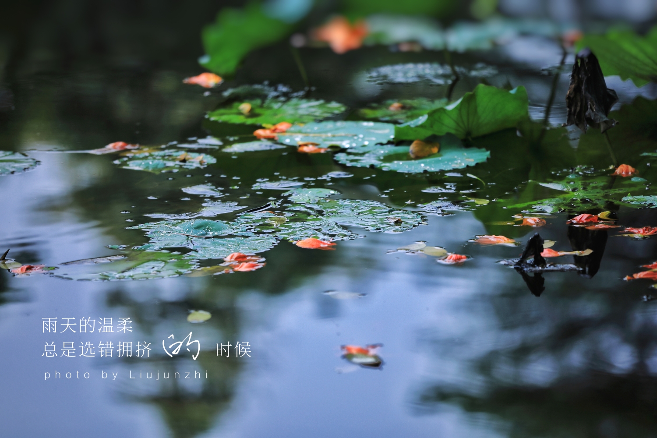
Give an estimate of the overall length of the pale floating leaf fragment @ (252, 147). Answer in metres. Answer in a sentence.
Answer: The actual length of the pale floating leaf fragment @ (252, 147) is close to 0.11 m.
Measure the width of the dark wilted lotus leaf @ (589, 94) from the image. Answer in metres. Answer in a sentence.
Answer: The dark wilted lotus leaf @ (589, 94) has a width of 0.08 m.
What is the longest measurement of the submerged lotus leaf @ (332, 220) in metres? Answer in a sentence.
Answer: The physical length of the submerged lotus leaf @ (332, 220) comes to roughly 0.26 m.
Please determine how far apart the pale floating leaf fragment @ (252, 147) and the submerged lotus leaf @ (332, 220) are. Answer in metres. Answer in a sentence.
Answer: As the crow flies, the pale floating leaf fragment @ (252, 147) to the submerged lotus leaf @ (332, 220) is 0.40 m.
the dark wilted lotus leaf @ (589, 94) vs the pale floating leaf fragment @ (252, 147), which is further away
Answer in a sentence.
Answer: From the camera's viewpoint, the farther of the dark wilted lotus leaf @ (589, 94) and the pale floating leaf fragment @ (252, 147) is the pale floating leaf fragment.
